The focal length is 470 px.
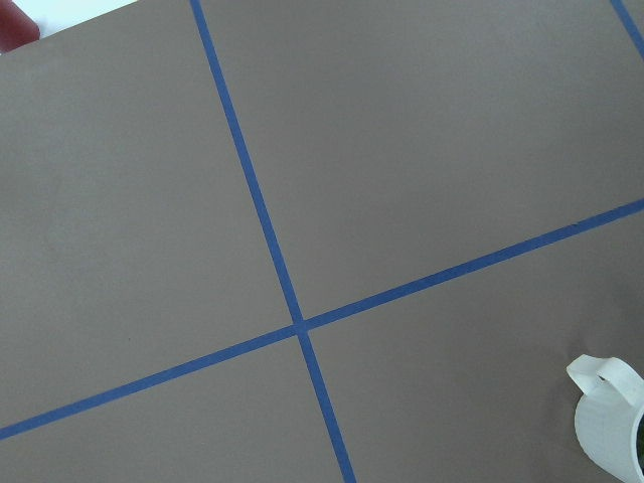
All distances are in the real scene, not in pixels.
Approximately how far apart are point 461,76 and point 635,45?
169 mm

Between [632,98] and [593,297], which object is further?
[632,98]

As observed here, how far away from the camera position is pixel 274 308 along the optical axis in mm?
439

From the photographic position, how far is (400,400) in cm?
41.2

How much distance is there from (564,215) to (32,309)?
0.518m

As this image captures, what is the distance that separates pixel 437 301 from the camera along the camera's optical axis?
1.395ft

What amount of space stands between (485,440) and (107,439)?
0.340 meters

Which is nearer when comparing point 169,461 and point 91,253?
point 169,461

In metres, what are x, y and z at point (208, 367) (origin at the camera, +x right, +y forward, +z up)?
(-0.106, 0.435, -0.115)

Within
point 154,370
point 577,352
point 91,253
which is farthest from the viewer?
point 91,253

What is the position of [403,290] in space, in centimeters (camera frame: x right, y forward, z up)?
(7.4, 43.1, -4.2)

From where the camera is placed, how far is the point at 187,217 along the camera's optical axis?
466 millimetres

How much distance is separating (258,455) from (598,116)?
44.5 centimetres

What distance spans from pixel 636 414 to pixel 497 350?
4.71 inches

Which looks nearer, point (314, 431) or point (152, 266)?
point (314, 431)

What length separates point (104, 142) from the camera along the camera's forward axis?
1.613ft

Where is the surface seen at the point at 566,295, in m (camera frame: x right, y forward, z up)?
(0.216, 0.414, -0.045)

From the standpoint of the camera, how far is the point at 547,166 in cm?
43.9

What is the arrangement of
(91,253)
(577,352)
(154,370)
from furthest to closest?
1. (91,253)
2. (154,370)
3. (577,352)

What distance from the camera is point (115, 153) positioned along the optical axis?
48.8 centimetres

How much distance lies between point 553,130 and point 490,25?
0.127 meters

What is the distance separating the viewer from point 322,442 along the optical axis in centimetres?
41.2

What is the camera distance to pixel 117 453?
0.428m
